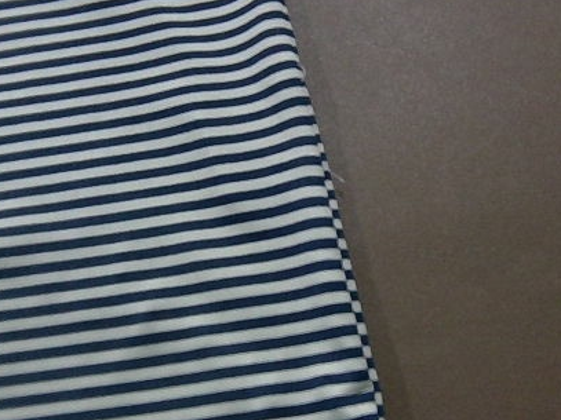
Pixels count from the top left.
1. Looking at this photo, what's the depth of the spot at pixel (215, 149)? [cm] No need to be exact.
20cm from the camera.
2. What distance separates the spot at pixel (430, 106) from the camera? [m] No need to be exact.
Estimated at 0.20m.
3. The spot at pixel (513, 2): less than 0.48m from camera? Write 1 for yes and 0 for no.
1
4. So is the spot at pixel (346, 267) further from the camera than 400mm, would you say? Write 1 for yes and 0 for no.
0
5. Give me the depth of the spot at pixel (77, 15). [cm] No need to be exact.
23cm from the camera.
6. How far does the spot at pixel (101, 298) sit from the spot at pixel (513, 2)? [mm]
roughly 163mm
